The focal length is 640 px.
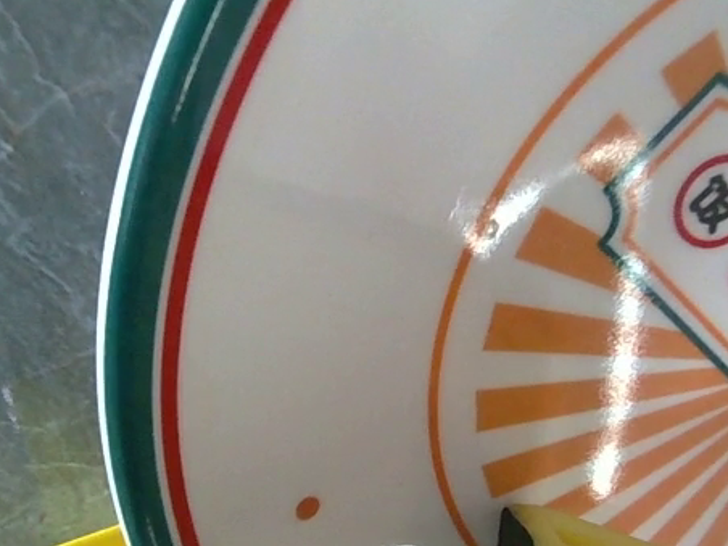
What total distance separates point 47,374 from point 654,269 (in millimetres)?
75

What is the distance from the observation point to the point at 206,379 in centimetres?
6.1

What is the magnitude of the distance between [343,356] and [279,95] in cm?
2.8

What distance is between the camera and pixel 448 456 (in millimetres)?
80

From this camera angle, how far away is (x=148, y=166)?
0.05 m

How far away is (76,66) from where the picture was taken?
0.209 feet

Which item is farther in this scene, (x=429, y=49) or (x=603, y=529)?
(x=603, y=529)

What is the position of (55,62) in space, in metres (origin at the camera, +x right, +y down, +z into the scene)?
(-0.031, -0.021, 0.063)

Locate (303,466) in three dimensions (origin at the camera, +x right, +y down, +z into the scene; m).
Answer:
(-0.007, 0.022, 0.070)

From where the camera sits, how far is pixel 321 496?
73mm

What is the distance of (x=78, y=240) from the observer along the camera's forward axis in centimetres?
7.0

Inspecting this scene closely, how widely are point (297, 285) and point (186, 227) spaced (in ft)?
0.04

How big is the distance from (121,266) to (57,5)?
0.03 m

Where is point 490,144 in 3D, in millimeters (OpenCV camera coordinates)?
(13, -13, 64)

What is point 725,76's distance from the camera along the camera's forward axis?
0.225 feet

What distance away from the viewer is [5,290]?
71 mm

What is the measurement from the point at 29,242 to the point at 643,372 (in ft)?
0.26

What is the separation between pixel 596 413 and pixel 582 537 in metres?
0.02

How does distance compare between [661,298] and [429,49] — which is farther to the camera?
[661,298]

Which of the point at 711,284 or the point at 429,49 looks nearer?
the point at 429,49

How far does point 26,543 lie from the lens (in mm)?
85
